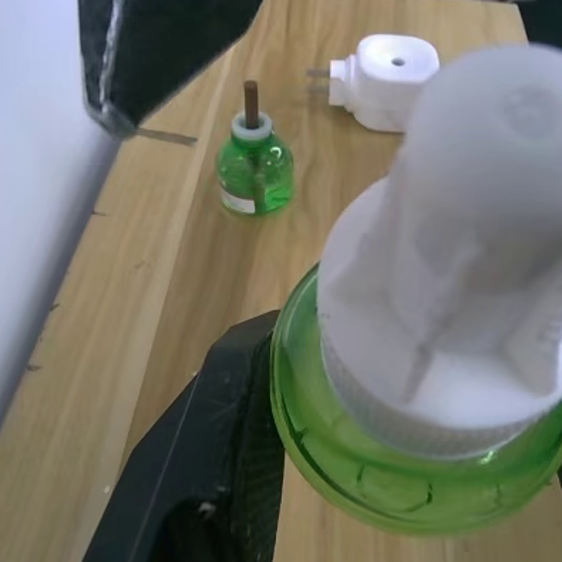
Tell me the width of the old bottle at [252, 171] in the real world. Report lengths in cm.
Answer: 3.6 cm
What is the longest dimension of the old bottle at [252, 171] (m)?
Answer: 0.073 m
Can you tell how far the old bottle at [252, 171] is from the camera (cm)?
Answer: 30.2 cm
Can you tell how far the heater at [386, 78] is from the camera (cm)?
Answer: 34.6 cm
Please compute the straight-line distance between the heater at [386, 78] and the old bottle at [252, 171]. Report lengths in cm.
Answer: 10.8 cm
